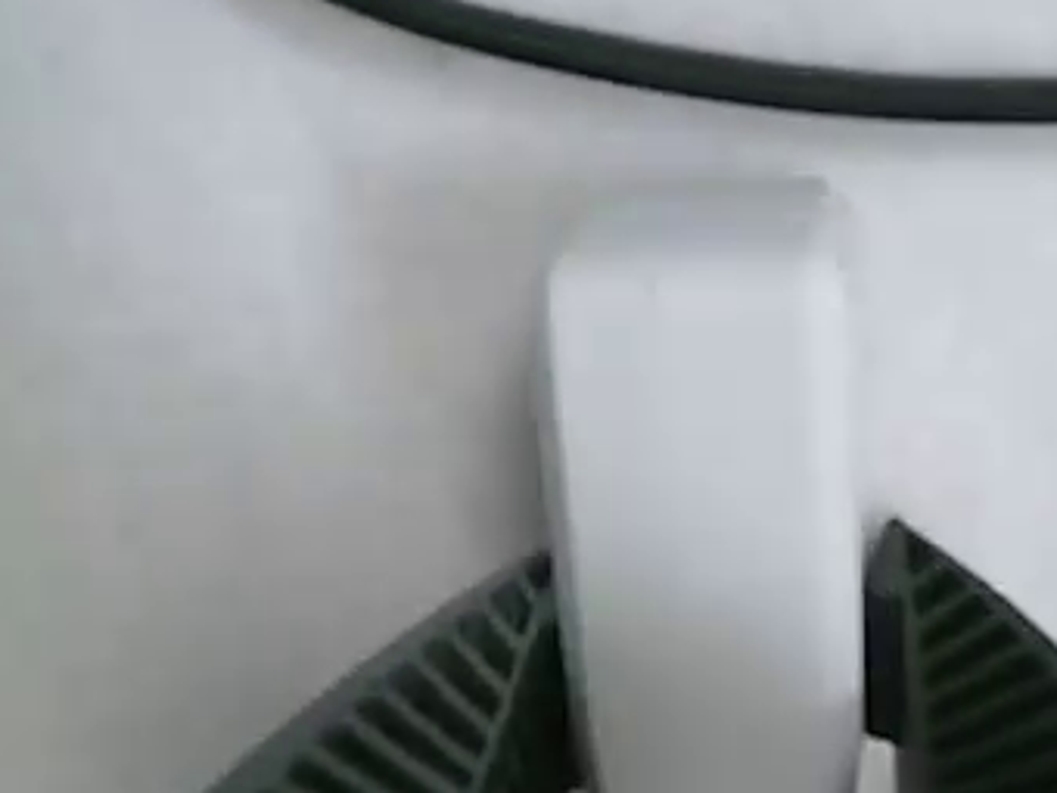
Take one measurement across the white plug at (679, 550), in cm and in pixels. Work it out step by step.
Real size ≈ 2.2 cm
Endpoints: (555, 557), (859, 541)
Apparent size = √((859 - 555)² + (557 - 541)²) = 304 px
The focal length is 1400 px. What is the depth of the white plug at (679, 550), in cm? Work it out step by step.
Distance = focal length · real size / apparent size = 1400 · 2.2 / 304 = 10.1 cm
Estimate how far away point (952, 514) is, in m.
0.12
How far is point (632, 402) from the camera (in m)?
0.10
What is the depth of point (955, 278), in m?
0.11
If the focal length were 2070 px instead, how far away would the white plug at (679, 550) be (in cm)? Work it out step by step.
Distance = focal length · real size / apparent size = 2070 · 2.2 / 304 = 15.0 cm
